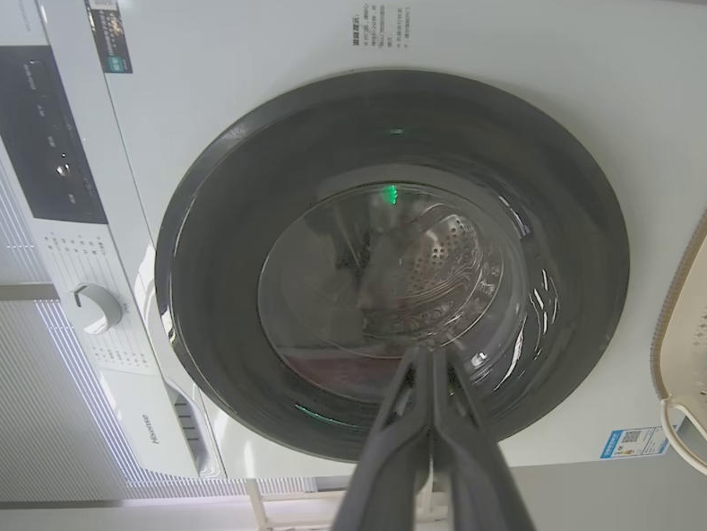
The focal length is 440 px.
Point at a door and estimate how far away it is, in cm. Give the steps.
Location: (203, 261)
Endpoints: (168, 292), (626, 228)
Size in pixels = √((626 - 168)² + (292 - 228)²) = 462 px
True size ≈ 44.3 cm
Distance from the camera = focal length × true size / size in pixels = 440 × 44.3 / 462 = 42.2 cm
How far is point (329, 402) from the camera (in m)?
0.570
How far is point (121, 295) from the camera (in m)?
0.475
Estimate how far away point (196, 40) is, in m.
0.350
